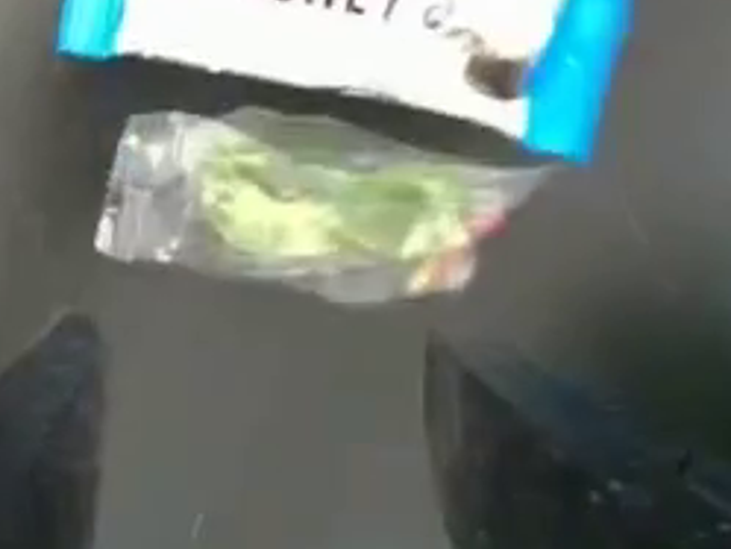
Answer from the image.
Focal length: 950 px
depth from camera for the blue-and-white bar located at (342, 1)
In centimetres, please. 15.9 centimetres.
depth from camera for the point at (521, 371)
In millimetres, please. 94 millimetres.
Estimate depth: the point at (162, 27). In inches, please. 6.1 inches.
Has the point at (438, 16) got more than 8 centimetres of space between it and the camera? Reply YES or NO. YES.
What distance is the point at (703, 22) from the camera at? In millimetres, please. 185 millimetres.
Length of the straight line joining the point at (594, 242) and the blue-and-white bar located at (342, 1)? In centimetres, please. 7.0 centimetres.
